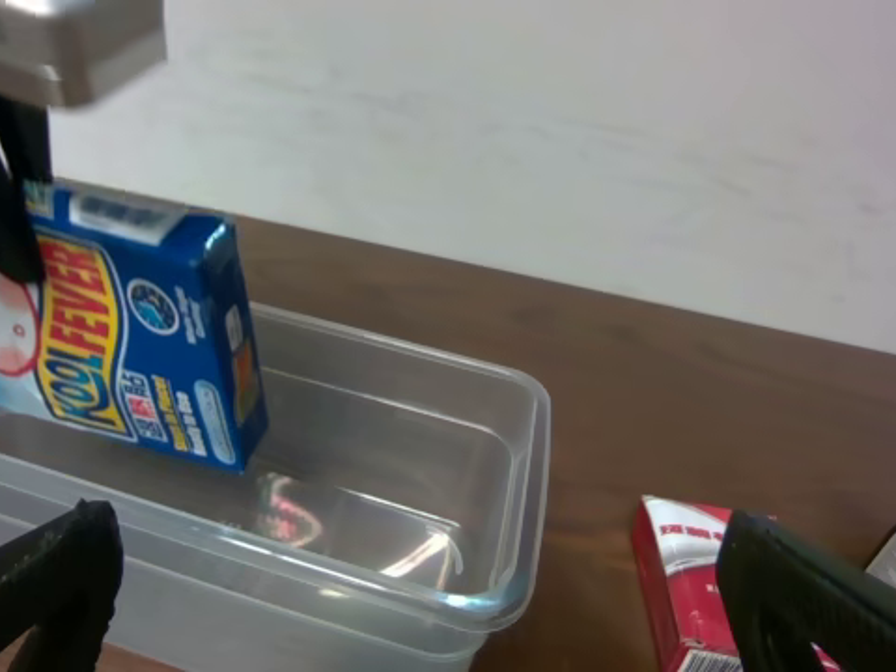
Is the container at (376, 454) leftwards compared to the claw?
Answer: yep
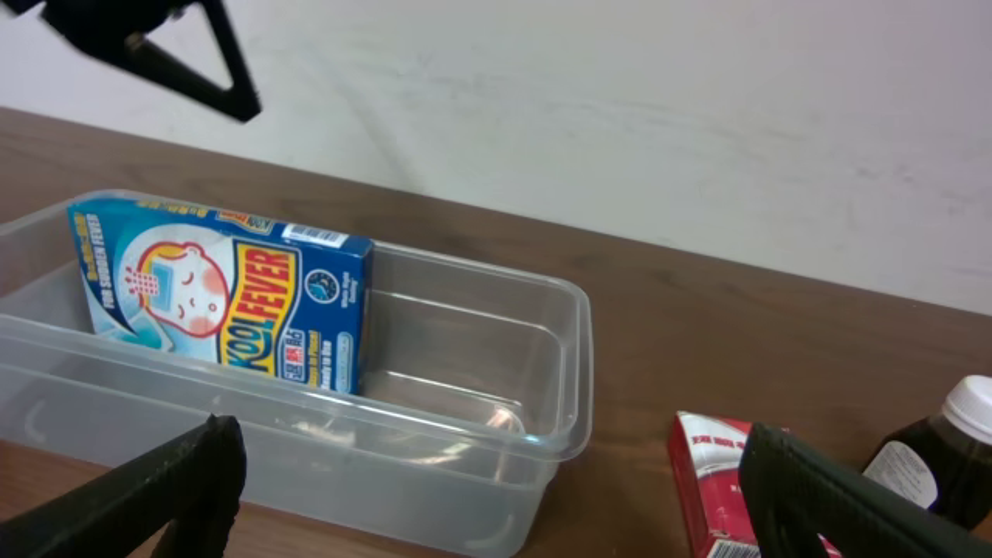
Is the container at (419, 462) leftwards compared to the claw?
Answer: yep
